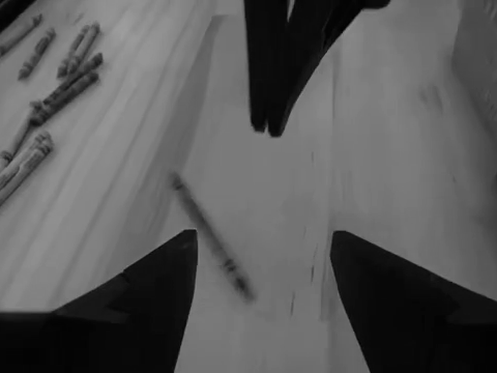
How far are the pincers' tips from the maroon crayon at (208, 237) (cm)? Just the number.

11.8

